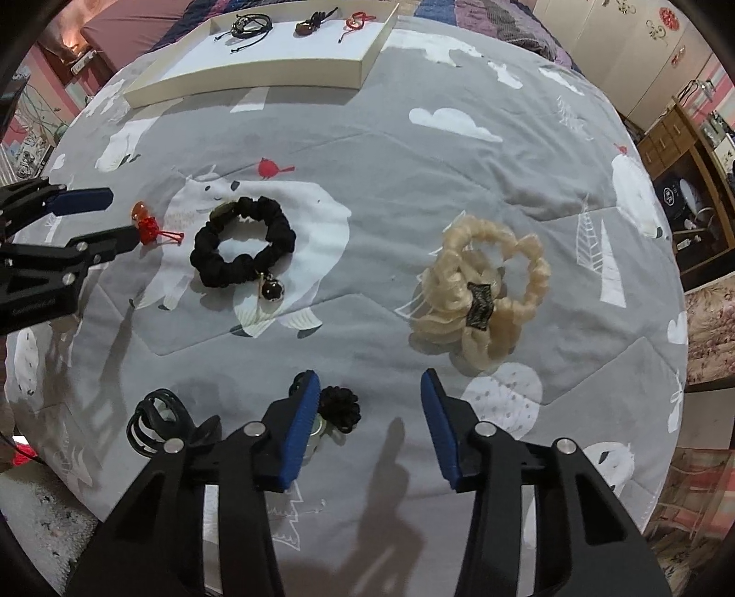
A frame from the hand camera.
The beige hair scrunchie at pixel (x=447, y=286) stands 3.3 centimeters high.
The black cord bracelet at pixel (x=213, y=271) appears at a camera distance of 14.8 centimeters.
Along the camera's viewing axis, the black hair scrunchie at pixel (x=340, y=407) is 13.3 centimeters out.
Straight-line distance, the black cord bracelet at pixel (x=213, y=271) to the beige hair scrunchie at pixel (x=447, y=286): 13.1 centimeters.
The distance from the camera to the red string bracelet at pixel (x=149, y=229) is 15.4 centimeters.
